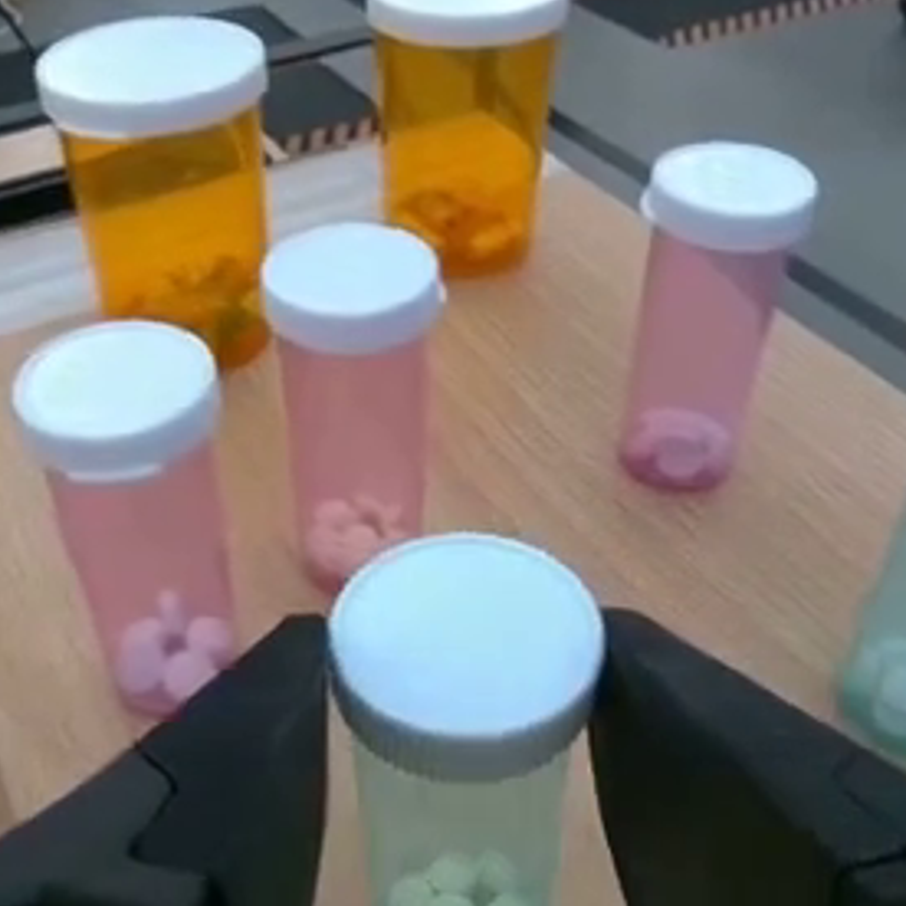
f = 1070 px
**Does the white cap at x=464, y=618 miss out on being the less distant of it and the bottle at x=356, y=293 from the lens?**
no

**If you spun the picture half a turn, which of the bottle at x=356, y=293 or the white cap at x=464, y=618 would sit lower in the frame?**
the bottle

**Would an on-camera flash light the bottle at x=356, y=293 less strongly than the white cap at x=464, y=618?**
yes

